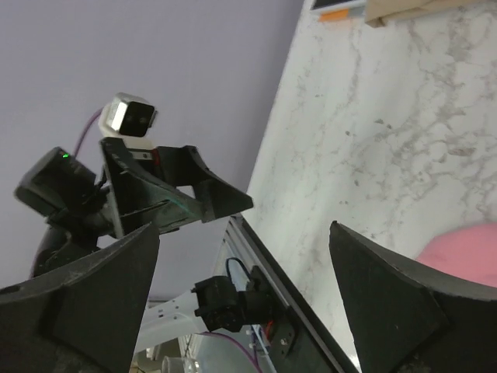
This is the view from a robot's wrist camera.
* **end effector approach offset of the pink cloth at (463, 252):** 5.4 centimetres
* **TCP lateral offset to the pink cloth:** 20.6 centimetres to the right
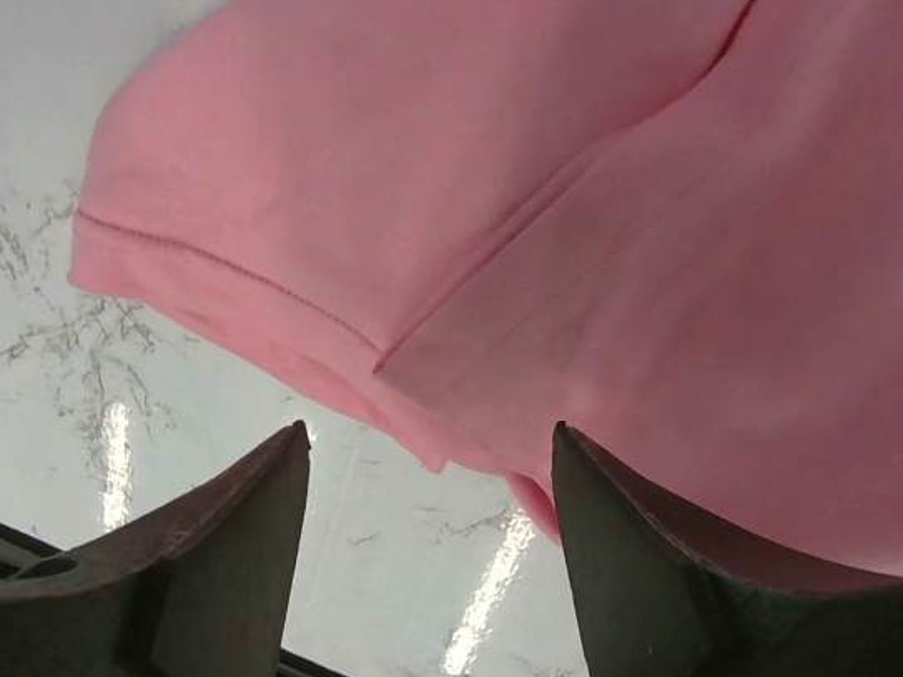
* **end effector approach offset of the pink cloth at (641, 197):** 2.7 centimetres
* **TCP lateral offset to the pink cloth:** 4.4 centimetres to the right
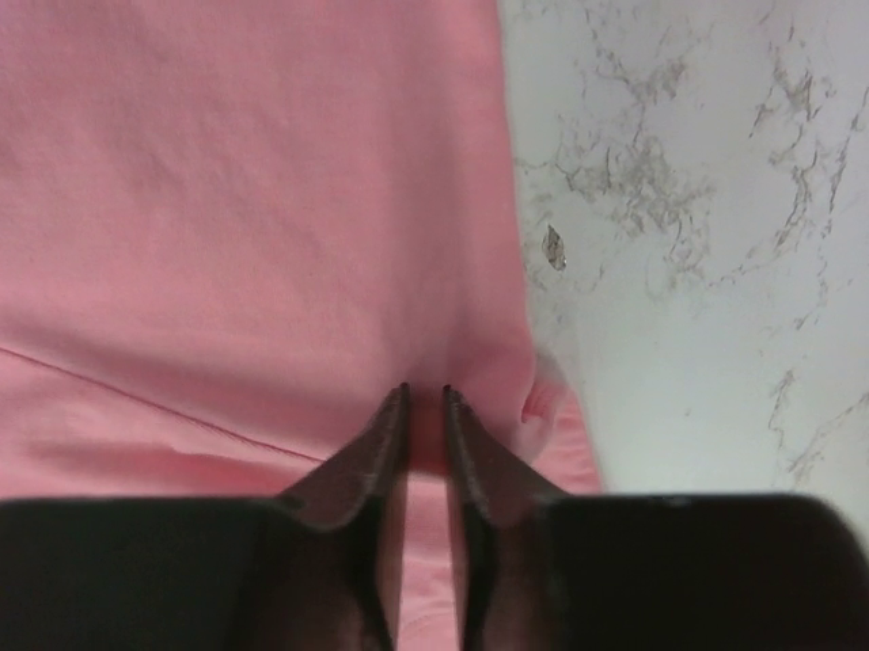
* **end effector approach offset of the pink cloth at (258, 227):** 2.5 centimetres
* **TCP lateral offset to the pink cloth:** 4.1 centimetres to the left
